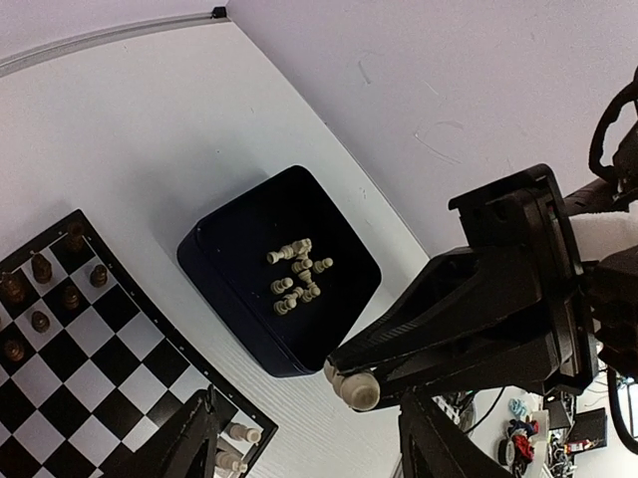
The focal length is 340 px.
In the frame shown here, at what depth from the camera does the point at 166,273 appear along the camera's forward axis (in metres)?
0.310

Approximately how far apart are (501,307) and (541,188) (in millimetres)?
49

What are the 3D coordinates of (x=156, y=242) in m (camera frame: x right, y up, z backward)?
(-0.153, -0.009, -0.315)

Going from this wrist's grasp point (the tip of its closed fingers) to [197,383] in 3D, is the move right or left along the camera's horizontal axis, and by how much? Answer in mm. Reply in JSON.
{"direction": "left", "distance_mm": 99}

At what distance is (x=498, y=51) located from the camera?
0.420m

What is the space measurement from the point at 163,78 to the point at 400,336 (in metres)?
0.445

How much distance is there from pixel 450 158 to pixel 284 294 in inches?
14.98

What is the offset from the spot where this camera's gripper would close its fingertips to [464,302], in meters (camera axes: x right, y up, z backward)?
(0.053, 0.029, -0.013)

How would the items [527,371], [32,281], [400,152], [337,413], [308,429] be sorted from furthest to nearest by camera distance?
[400,152]
[337,413]
[308,429]
[32,281]
[527,371]

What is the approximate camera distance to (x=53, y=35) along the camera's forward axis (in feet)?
1.015

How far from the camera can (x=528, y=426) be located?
1.977ft

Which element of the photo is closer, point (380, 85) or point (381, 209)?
point (380, 85)

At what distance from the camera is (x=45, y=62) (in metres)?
0.289

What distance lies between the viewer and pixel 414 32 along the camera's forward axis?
467mm

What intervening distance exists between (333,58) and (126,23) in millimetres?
360

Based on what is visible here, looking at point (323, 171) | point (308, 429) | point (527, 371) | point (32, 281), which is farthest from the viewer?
point (323, 171)

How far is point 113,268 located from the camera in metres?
0.264

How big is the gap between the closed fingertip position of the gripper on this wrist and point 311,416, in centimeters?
29.3

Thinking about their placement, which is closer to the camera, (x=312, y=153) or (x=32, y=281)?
(x=32, y=281)

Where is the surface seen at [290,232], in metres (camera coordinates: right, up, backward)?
(-0.024, 0.001, -0.433)

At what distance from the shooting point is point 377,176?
0.625m

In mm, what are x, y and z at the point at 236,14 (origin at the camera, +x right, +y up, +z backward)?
(-145, 438, -571)

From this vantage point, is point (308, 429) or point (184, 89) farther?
point (184, 89)

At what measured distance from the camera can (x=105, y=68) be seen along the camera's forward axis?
1.128 ft

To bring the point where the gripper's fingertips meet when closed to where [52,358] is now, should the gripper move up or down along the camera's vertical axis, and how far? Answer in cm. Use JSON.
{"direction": "down", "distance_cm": 4.5}

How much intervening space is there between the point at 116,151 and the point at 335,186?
0.333 meters

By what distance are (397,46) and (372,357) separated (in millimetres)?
534
